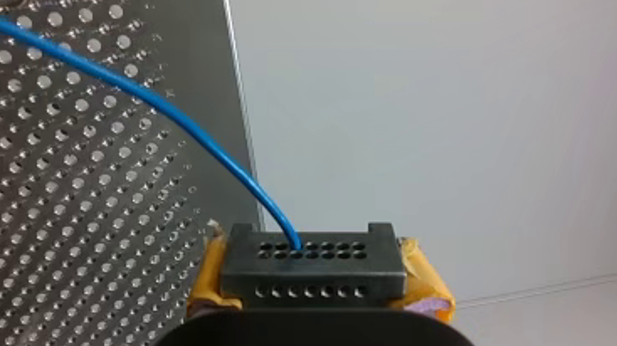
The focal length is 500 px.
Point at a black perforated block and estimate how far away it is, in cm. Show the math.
Location: (315, 259)
Opposite edges: (222, 266), (402, 266)
Size in pixels = 402 - 222 = 180 px
Real size ~ 4.0 cm
Distance from the camera = focal length * real size / size in pixels = 500 * 4.0 / 180 = 11.1 cm
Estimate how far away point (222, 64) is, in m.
0.37
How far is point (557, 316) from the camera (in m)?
1.31
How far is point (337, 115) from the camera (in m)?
1.01
